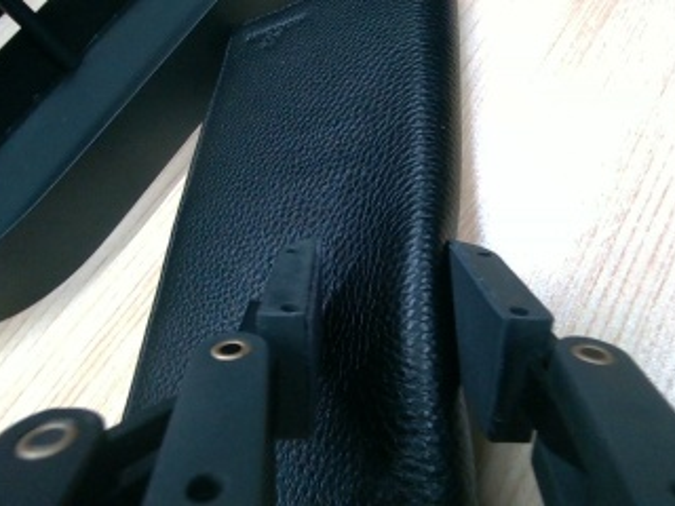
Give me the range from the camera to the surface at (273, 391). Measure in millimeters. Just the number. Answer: 65
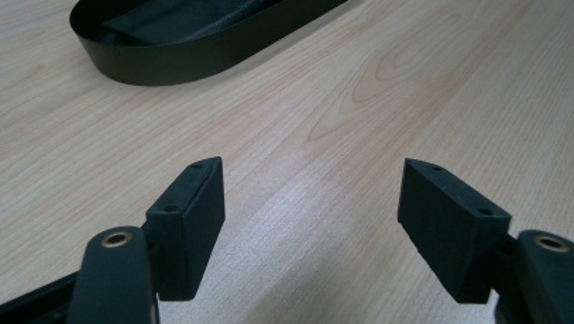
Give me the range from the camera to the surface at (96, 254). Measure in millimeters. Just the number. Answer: 61
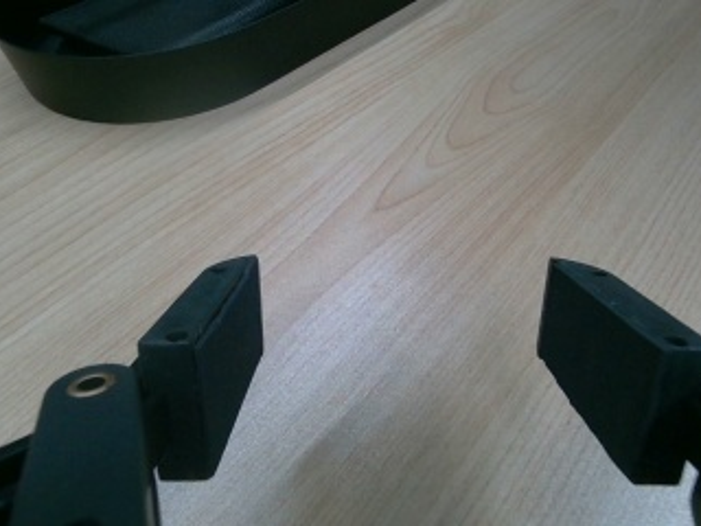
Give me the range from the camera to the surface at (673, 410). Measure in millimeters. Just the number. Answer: 67
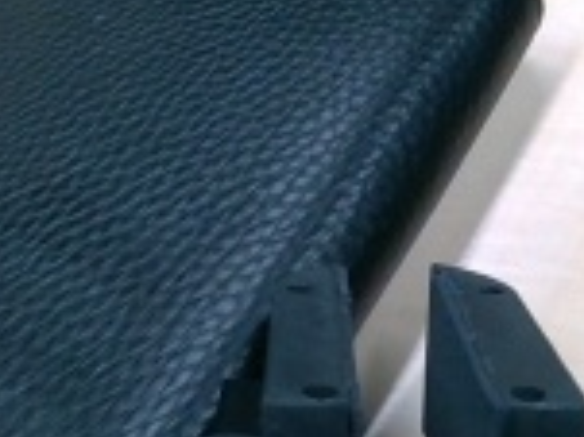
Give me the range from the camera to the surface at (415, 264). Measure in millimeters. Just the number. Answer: 131
